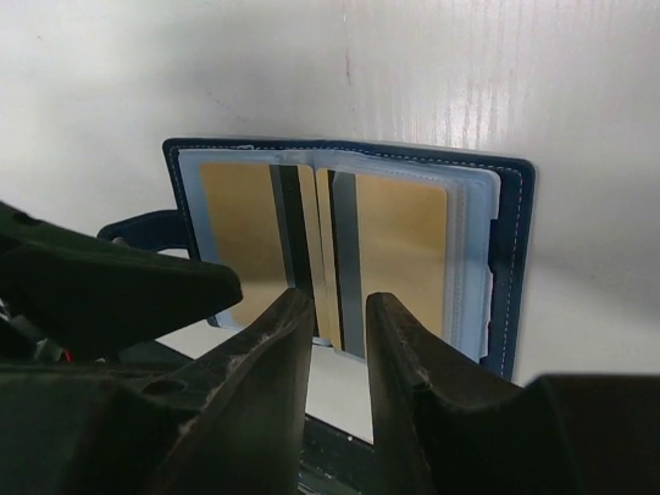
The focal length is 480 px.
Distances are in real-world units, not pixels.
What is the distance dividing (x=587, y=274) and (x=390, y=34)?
10.1cm

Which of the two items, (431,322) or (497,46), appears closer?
(497,46)

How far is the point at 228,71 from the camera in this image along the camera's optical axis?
200 mm

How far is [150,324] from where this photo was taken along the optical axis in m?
0.187

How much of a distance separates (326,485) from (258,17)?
0.868 ft

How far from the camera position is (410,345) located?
9.3 cm

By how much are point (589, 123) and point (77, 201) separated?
31.3 cm

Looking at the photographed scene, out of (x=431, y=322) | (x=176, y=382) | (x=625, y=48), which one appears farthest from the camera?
(x=431, y=322)

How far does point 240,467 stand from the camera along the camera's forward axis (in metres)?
0.054

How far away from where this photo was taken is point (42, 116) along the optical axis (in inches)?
12.15

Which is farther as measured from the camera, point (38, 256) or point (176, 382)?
point (38, 256)

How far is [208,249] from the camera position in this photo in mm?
225

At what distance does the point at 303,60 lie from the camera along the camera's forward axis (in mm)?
177

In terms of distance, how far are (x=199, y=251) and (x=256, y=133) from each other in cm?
6.4

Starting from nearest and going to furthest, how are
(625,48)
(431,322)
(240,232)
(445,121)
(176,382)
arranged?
1. (176,382)
2. (625,48)
3. (445,121)
4. (431,322)
5. (240,232)

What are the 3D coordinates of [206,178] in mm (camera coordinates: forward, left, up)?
(205, 53, 29)

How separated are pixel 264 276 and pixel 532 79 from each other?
0.136 metres

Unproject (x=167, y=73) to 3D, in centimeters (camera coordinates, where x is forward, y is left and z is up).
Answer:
(22.2, 7.6, 8.1)

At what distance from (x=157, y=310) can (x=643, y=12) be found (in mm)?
180

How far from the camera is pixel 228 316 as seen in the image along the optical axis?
0.243 m

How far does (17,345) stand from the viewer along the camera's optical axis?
0.186 meters

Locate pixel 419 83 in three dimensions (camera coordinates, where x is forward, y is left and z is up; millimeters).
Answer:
(155, -30, 54)

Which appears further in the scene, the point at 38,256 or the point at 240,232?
the point at 240,232
